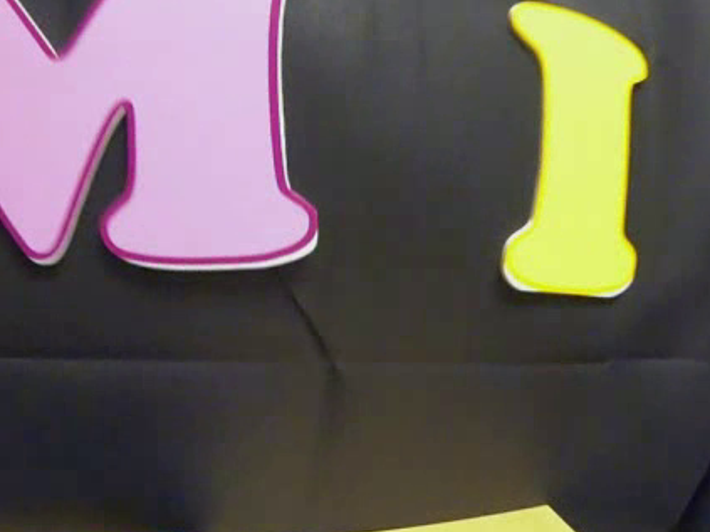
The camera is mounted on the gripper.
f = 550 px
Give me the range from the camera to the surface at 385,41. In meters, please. 0.383
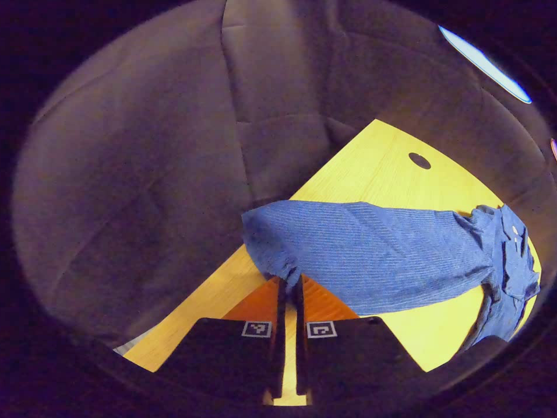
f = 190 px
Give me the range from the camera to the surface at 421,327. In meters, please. 0.102
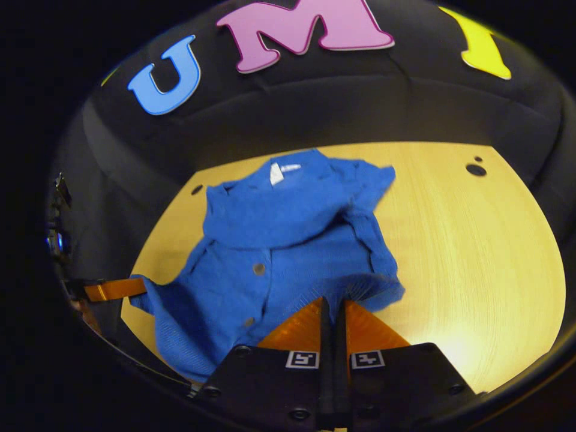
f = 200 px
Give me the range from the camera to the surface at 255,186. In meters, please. 0.491
